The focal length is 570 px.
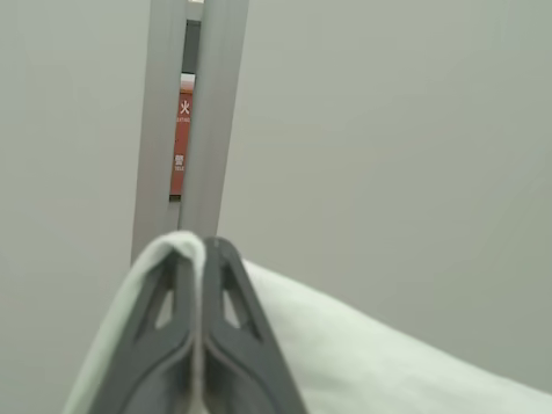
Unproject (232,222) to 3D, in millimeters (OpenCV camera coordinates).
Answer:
(-41, 14, 540)

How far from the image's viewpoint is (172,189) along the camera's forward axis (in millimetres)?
510

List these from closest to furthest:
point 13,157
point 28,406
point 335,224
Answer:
point 13,157 → point 28,406 → point 335,224

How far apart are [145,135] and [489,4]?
36.6 centimetres

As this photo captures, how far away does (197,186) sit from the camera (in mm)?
518

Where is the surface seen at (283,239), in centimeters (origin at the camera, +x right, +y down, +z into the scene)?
(0.7, 3.2, 57.0)

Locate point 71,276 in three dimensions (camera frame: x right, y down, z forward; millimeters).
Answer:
(-183, 63, 487)

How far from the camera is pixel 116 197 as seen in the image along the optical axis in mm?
486

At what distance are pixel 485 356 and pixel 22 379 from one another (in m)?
0.549

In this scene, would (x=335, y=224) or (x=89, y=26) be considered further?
(x=335, y=224)

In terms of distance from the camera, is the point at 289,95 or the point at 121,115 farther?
the point at 289,95

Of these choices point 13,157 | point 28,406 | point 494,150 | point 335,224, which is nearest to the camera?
point 13,157

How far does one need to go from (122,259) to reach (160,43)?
194mm

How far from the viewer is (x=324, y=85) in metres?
0.544

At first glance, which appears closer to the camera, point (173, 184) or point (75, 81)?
point (75, 81)

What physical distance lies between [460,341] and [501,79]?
0.304 metres

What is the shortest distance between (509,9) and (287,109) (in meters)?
0.258

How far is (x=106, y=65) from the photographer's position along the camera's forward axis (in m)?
0.453

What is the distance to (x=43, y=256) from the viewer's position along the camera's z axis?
1.544 feet

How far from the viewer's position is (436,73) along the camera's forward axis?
59.5 centimetres

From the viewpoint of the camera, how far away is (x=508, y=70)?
0.633 m

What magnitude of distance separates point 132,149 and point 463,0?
1.152 ft

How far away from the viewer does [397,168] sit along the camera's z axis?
60.4 centimetres
